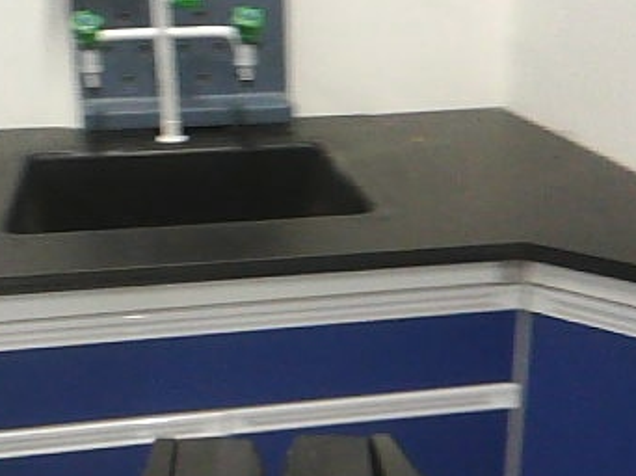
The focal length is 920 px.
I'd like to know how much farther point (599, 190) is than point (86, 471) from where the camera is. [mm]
by 179 mm

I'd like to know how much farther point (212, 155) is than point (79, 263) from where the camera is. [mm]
by 471 mm

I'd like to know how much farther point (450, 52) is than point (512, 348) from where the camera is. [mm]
by 615 mm

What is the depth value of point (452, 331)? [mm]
That's 1136 mm.

